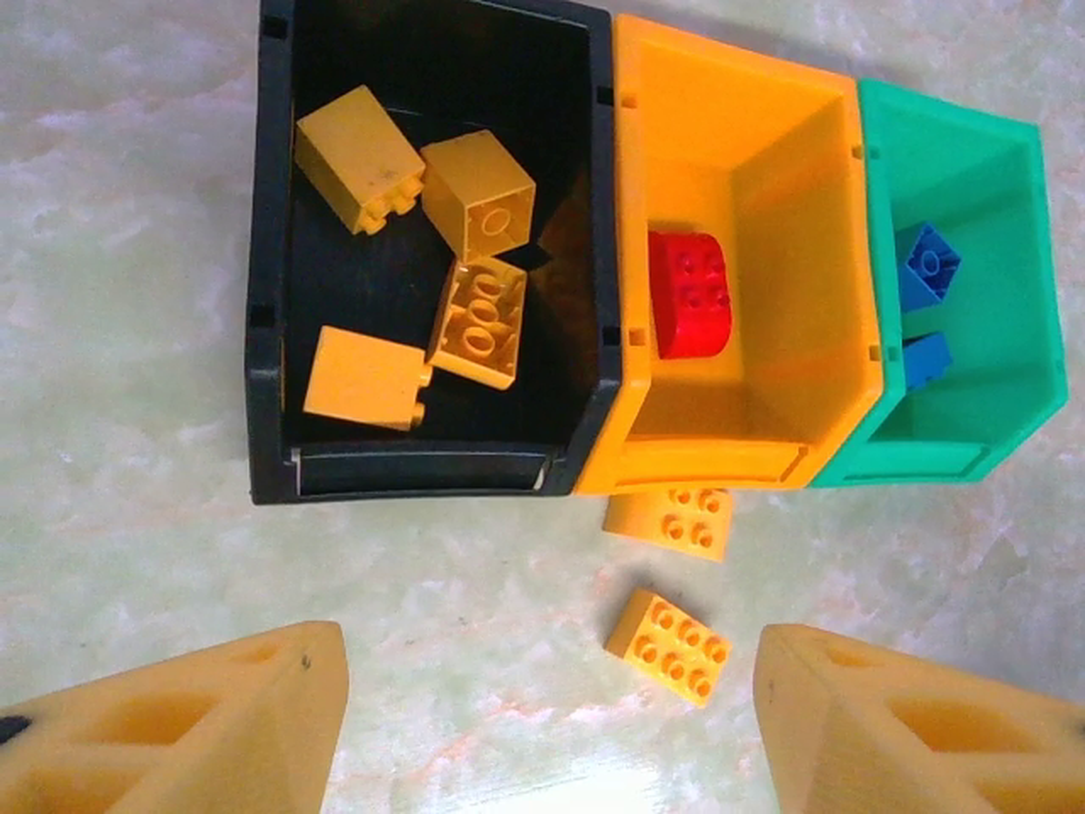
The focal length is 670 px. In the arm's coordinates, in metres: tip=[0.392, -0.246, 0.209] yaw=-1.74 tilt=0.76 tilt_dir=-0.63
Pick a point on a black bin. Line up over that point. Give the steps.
Black bin: pixel (273, 255)
Where the gripper would land: (369, 546)
Gap right in the image ≈ -0.042 m
Gap up in the image ≈ 0.088 m
Image right, in the arm's axes = (cos(yaw), sin(yaw)) = (cos(-1.74), sin(-1.74)) = (-0.168, -0.986)
Image up, in the arm's axes = (-sin(yaw), cos(yaw)) = (0.986, -0.168)
Move = gap right * image right + gap up * image up = -0.042 * (-0.168, -0.986) + 0.088 * (0.986, -0.168) = (0.094, 0.027) m
New position = tip + move = (0.392, -0.246) + (0.094, 0.027) = (0.486, -0.219) m
Length of the move = sqrt(0.094^2 + 0.027^2) = 0.098 m
Lined up to begin with (within 0.02 m)? 0.098 >= 0.02, so no
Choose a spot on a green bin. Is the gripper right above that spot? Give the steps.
Green bin: pixel (1001, 255)
Where the gripper would land: (369, 546)
Gap right in the image ≈ 0.303 m
Gap up in the image ≈ 0.147 m
Image right, in the arm's axes = (cos(yaw), sin(yaw)) = (cos(-1.74), sin(-1.74)) = (-0.168, -0.986)
Image up, in the arm's axes = (-sin(yaw), cos(yaw)) = (0.986, -0.168)
Move = gap right * image right + gap up * image up = 0.303 * (-0.168, -0.986) + 0.147 * (0.986, -0.168) = (0.094, -0.323) m
New position = tip + move = (0.392, -0.246) + (0.094, -0.323) = (0.486, -0.569) m
Length of the move = sqrt(0.094^2 + (-0.323)^2) = 0.336 m
Lined up (within 0.02 m)? 0.336 >= 0.02, so no
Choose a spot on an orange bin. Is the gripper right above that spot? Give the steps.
Orange bin: pixel (746, 153)
Where the gripper would land: (369, 546)
Gap right in the image ≈ 0.173 m
Gap up in the image ≈ 0.194 m
Image right, in the arm's axes = (cos(yaw), sin(yaw)) = (cos(-1.74), sin(-1.74)) = (-0.168, -0.986)
Image up, in the arm's axes = (-sin(yaw), cos(yaw)) = (0.986, -0.168)
Move = gap right * image right + gap up * image up = 0.173 * (-0.168, -0.986) + 0.194 * (0.986, -0.168) = (0.162, -0.203) m
New position = tip + move = (0.392, -0.246) + (0.162, -0.203) = (0.554, -0.449) m
Length of the move = sqrt(0.162^2 + (-0.203)^2) = 0.260 m
Lined up (within 0.02 m)? 0.260 >= 0.02, so no
